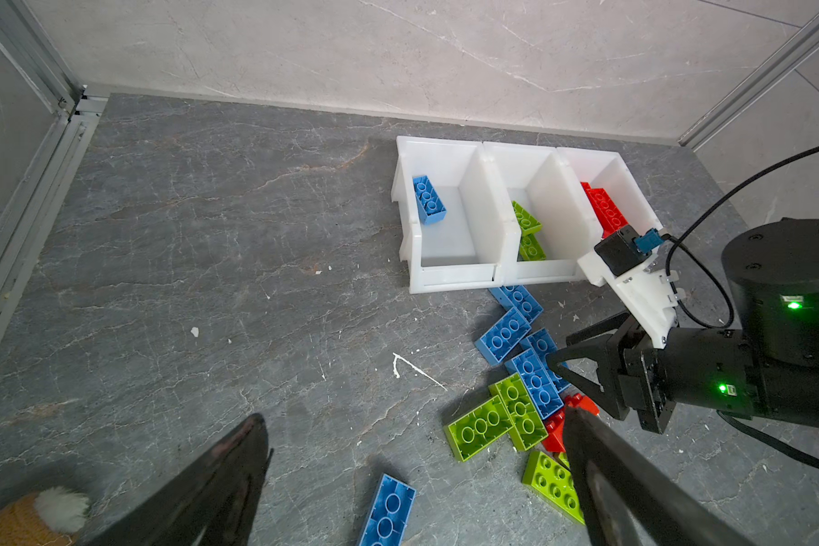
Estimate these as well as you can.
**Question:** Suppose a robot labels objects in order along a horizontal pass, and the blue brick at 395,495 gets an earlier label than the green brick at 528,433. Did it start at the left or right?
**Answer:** Left.

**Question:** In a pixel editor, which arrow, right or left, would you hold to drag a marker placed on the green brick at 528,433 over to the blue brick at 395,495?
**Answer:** Left.

